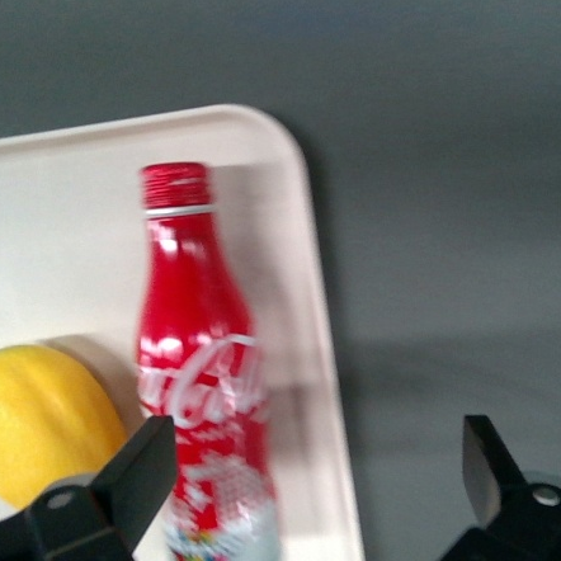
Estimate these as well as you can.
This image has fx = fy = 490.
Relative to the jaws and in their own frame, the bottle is 0.045 m to the left, 0.012 m up and 0.031 m forward.
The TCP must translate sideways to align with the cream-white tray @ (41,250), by 0.139 m to the left.
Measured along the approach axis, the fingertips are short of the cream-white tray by 0.088 m.
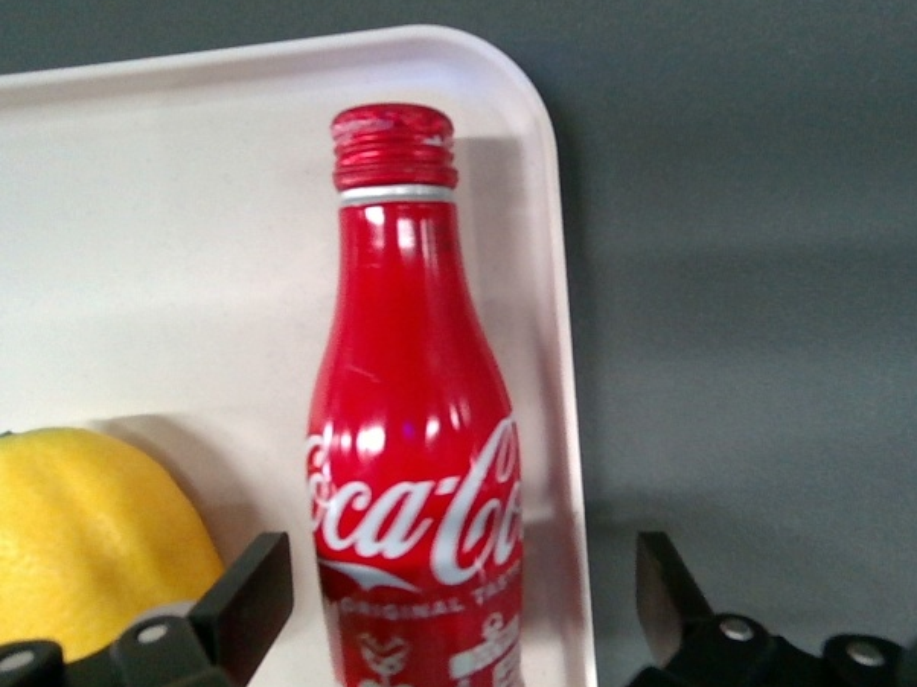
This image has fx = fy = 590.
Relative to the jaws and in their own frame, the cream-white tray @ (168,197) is 0.085 m to the left, 0.093 m up and 0.026 m forward.
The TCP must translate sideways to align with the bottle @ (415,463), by 0.006 m to the left.
